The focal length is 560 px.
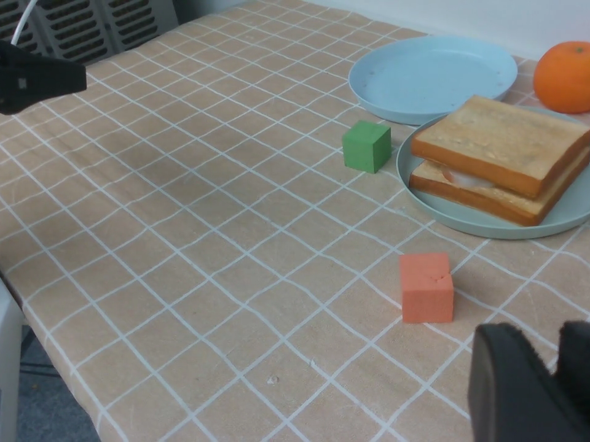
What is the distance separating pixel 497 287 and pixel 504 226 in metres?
0.052

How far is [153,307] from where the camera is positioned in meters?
0.444

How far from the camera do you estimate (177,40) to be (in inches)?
33.82

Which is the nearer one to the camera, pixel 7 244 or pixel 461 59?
pixel 7 244

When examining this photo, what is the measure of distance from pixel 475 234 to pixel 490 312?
3.13 inches

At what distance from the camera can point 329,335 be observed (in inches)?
15.64

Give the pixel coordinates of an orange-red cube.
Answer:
(426, 286)

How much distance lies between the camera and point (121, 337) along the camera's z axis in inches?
16.69

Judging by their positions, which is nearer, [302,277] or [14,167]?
[302,277]

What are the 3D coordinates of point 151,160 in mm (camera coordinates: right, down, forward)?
(-155, -65, 611)

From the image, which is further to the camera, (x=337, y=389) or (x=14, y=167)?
(x=14, y=167)

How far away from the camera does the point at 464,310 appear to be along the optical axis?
0.397 meters

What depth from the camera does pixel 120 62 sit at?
2.710ft

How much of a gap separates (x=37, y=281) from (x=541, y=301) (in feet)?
1.330

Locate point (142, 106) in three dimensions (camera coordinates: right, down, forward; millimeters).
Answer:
(-192, -144, 712)

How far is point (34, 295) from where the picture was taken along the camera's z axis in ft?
1.548

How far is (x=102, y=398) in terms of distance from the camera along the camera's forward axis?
15.14 inches

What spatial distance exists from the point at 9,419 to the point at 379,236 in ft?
1.144
